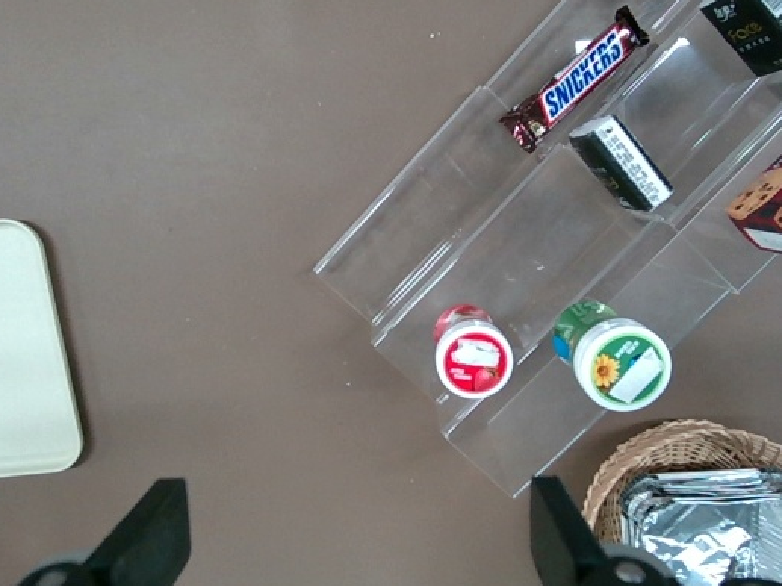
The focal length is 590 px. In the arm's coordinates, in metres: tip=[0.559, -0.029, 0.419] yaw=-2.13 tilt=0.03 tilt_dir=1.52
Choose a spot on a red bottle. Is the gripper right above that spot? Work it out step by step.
Red bottle: at (472, 356)
Spot straight below the gripper: (401, 273)
Error right in the image ≈ 0.054 m
Error up in the image ≈ -0.038 m
Image right, in the arm's axes = (cos(yaw), sin(yaw)) = (cos(-2.13), sin(-2.13)) = (-0.531, -0.848)
Image up, in the arm's axes = (-sin(yaw), cos(yaw)) = (0.848, -0.531)
Move = error right × image right + error up × image up = 0.054 × (-0.531, -0.848) + (-0.038) × (0.848, -0.531) = (-0.061, -0.026) m
New position = tip + move = (0.559, -0.029) + (-0.061, -0.026) = (0.498, -0.055) m
Length of the move = √((-0.061)² + (-0.026)²) = 0.066 m
Lined up (within 0.02 m)? 0.066 ≥ 0.02, so no
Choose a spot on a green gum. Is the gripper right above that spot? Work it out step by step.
Green gum: at (613, 356)
Spot straight below the gripper: (401, 273)
Error right in the image ≈ 0.132 m
Error up in the image ≈ -0.022 m
Image right, in the arm's axes = (cos(yaw), sin(yaw)) = (cos(-2.13), sin(-2.13)) = (-0.531, -0.848)
Image up, in the arm's axes = (-sin(yaw), cos(yaw)) = (0.848, -0.531)
Move = error right × image right + error up × image up = 0.132 × (-0.531, -0.848) + (-0.022) × (0.848, -0.531) = (-0.089, -0.100) m
New position = tip + move = (0.559, -0.029) + (-0.089, -0.100) = (0.470, -0.129) m
Length of the move = √((-0.089)² + (-0.100)²) = 0.134 m
Lined up (within 0.02 m)? 0.134 ≥ 0.02, so no
